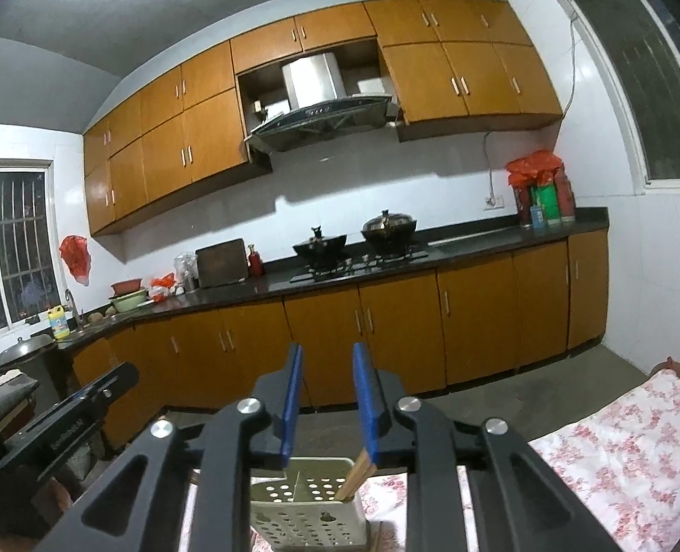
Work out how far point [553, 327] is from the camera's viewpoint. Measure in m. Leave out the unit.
1.304

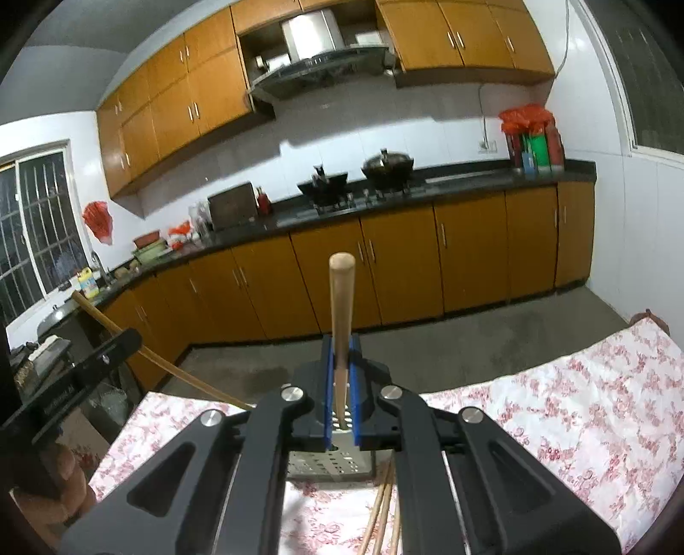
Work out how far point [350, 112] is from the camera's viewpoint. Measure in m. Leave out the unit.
1.574

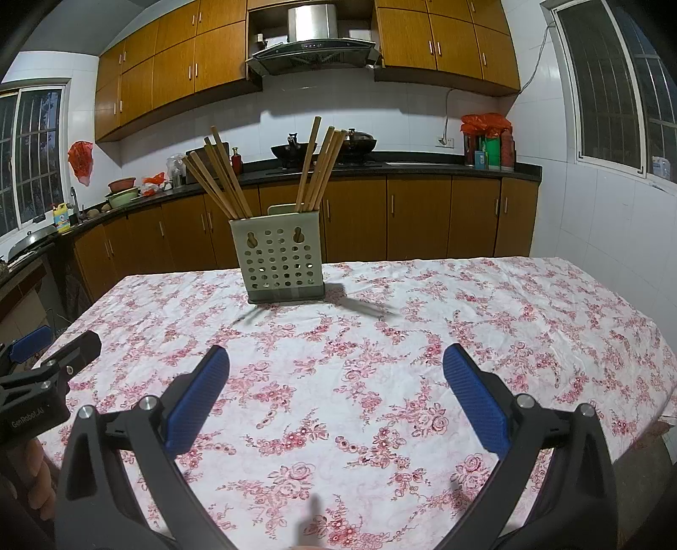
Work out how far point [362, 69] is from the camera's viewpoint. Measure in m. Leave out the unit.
1.590

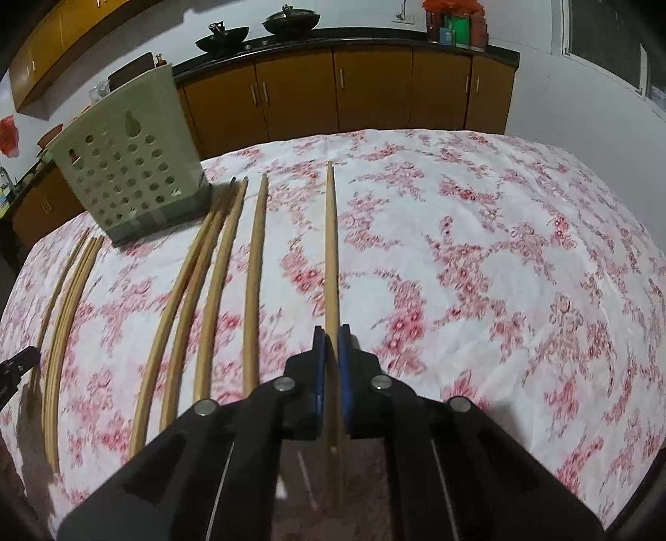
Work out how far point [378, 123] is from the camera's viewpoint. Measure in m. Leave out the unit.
1.251

